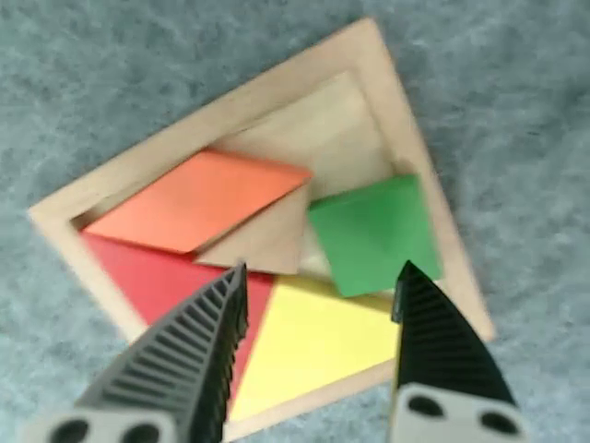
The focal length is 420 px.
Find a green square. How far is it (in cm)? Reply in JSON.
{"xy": [371, 228], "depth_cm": 12.9}
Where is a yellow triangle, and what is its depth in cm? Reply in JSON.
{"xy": [320, 337], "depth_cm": 15.2}
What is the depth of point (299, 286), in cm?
14.2
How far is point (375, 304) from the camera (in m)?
0.148
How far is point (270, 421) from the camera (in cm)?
17.6
